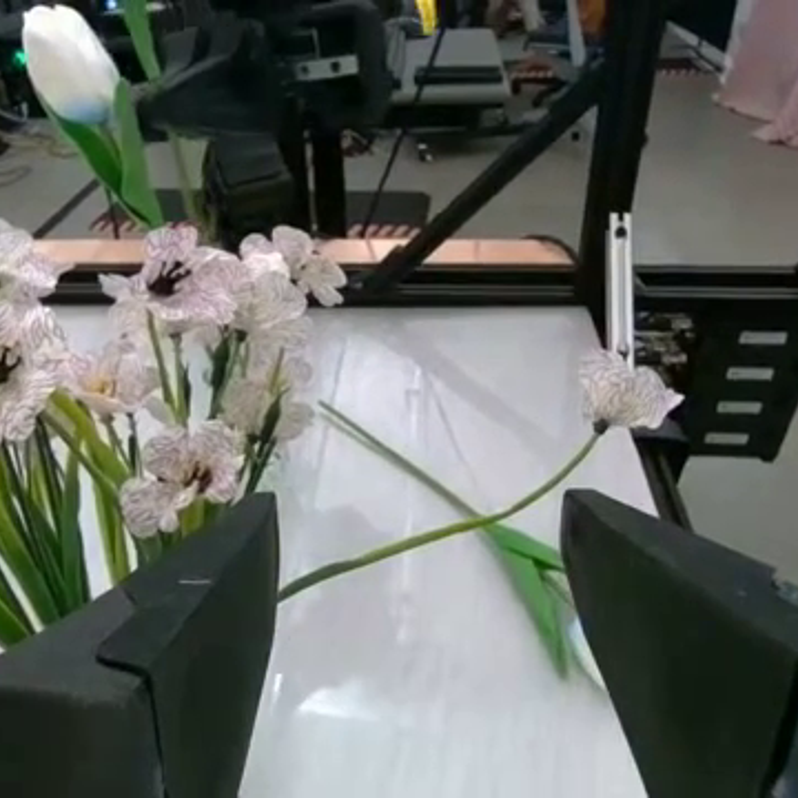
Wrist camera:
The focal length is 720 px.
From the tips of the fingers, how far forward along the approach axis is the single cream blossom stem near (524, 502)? About 33.8 cm.
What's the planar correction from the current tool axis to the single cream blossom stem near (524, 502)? 10.7 cm right / 17.1 cm down.
